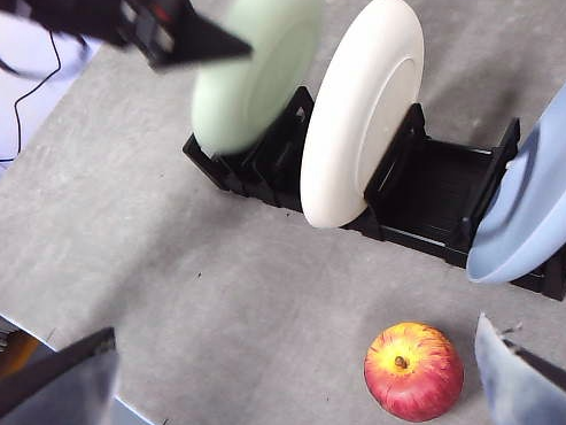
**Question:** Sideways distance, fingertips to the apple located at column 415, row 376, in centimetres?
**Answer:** My estimate is 8.1 cm right.

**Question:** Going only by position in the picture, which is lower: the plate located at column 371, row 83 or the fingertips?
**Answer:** In the picture, the fingertips appear lower than the plate located at column 371, row 83.

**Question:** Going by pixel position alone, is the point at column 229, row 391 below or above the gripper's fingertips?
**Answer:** The point at column 229, row 391 appears below the gripper's fingertips in the picture.

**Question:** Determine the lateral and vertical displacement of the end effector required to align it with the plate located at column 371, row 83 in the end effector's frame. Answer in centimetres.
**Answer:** It's 4.9 cm right and 4.5 cm up in the gripper's frame.

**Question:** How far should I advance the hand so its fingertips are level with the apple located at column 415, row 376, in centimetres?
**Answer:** The apple located at column 415, row 376: 19.6 cm.

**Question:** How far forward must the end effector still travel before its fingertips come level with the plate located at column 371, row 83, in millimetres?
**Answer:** Around 266 mm to go.

